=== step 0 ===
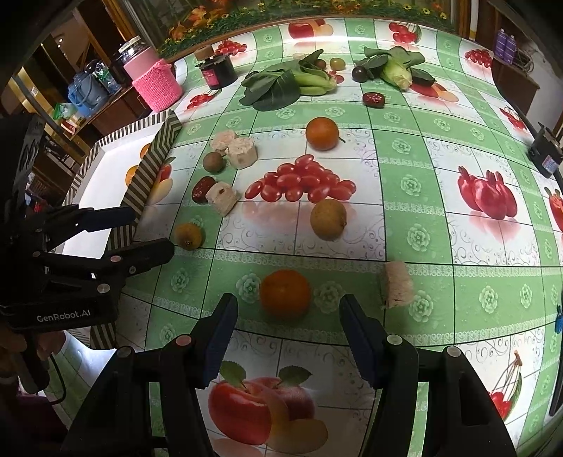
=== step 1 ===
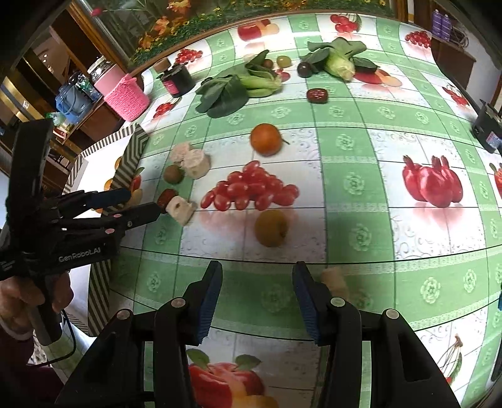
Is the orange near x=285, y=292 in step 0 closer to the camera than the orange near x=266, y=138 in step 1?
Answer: Yep.
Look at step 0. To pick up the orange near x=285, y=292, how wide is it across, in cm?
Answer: 3.3 centimetres.
